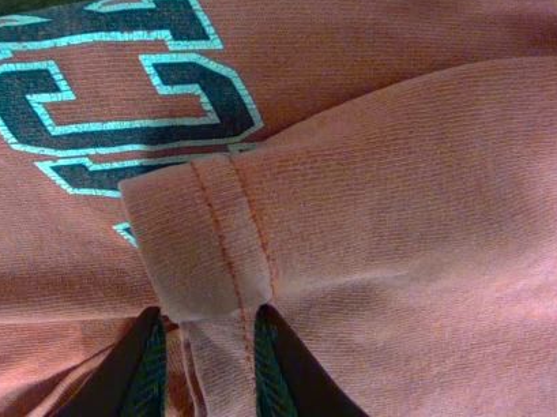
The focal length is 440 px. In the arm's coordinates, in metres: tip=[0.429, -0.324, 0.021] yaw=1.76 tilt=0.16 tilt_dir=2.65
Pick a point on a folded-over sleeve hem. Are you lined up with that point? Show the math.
Folded-over sleeve hem: at (200, 233)
Going straight down, the gripper lands at: (210, 328)
Error right in the image ≈ -0.002 m
Error up in the image ≈ 0.026 m
Image right, in the arm's axes = (cos(yaw), sin(yaw)) = (cos(1.76), sin(1.76)) = (-0.188, 0.982)
Image up, in the arm's axes = (-sin(yaw), cos(yaw)) = (-0.982, -0.188)
Move = error right * image right + error up * image up = -0.002 * (-0.188, 0.982) + 0.026 * (-0.982, -0.188) = (-0.025, -0.007) m
Target = tip + move = (0.429, -0.324) + (-0.025, -0.007) = (0.404, -0.331) m
Distance to move = sqrt((-0.025)^2 + (-0.007)^2) = 0.026 m
Lined up (within 0.02 m)? 0.026 >= 0.02, so no
